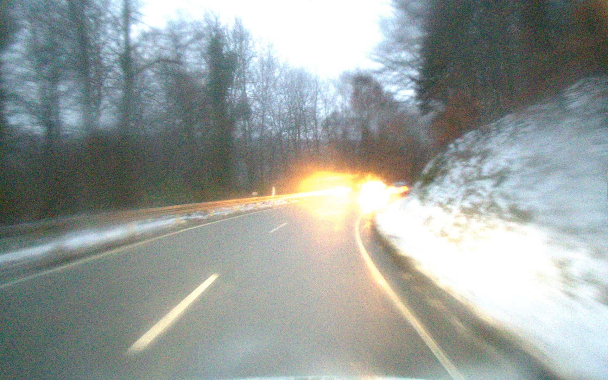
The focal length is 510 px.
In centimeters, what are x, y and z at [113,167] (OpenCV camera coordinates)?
(-858, -83, 2244)

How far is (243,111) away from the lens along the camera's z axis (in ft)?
162

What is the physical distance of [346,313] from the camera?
6.27m

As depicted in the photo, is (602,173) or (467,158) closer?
(602,173)

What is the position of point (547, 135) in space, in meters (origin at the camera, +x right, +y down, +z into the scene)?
(5.34, -1.10, 11.44)

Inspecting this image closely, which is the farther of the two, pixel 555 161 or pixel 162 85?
pixel 162 85

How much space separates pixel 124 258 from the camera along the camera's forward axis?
10.3 m

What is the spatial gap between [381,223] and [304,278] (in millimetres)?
10834

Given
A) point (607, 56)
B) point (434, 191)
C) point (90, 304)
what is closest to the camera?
point (90, 304)

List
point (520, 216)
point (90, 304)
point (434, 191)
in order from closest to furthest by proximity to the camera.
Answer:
point (90, 304), point (520, 216), point (434, 191)

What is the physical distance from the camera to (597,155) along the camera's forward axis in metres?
8.59

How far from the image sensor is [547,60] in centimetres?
1143

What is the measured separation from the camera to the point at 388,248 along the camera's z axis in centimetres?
1323

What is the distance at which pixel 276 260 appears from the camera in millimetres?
10452

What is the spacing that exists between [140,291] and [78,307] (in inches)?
39.4

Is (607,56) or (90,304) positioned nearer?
(90,304)

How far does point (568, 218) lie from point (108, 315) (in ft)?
23.4

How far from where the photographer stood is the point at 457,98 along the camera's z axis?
21345 mm

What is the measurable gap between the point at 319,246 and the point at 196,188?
1939cm

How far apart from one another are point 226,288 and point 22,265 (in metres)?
4.01

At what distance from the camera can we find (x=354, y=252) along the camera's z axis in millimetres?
12107

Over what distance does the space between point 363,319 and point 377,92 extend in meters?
24.4

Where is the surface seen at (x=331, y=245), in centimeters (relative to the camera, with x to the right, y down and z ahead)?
(58, 144, 1309)
